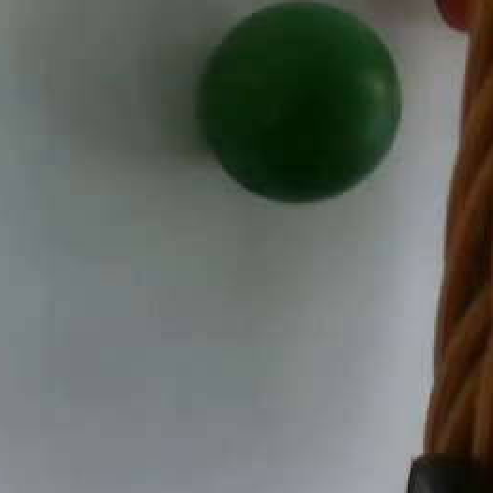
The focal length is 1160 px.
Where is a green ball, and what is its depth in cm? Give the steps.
Location: (300, 101)
Opposite edges: (198, 101), (401, 101)
Apparent size = 401 - 198 = 203 px
True size ≈ 4.5 cm
Distance = focal length · true size / apparent size = 1160 · 4.5 / 203 = 25.7 cm
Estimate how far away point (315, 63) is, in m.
0.251
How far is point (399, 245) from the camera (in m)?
0.320
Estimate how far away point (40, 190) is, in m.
0.261
